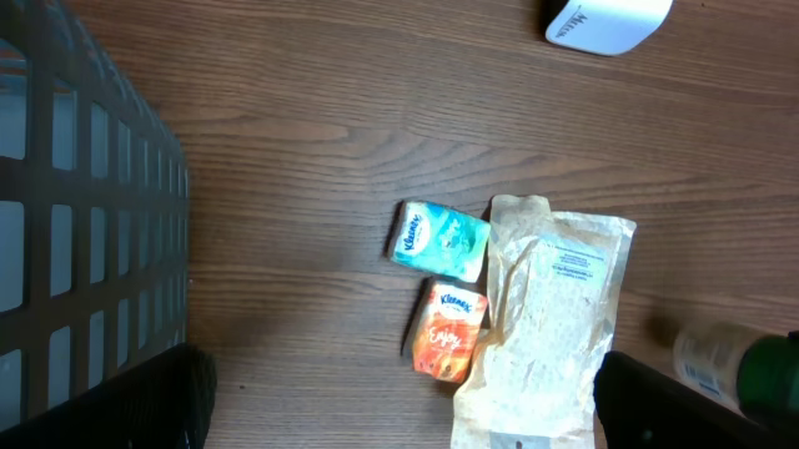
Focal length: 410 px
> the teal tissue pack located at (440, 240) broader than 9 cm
no
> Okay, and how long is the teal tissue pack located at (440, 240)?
about 8 cm
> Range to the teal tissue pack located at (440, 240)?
about 33 cm
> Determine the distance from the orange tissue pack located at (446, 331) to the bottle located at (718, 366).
about 23 cm
